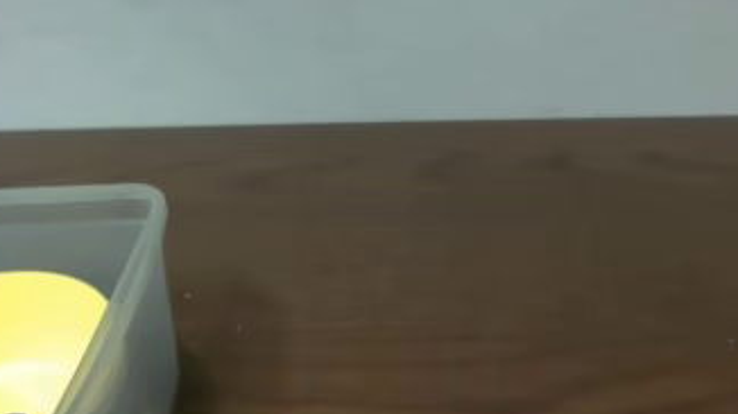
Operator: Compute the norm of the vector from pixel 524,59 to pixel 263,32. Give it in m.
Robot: ~0.205m
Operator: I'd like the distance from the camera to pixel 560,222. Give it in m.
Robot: ~0.466m
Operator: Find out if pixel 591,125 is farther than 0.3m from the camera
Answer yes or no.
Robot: Yes
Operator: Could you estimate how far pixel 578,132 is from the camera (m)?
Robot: ~0.580m
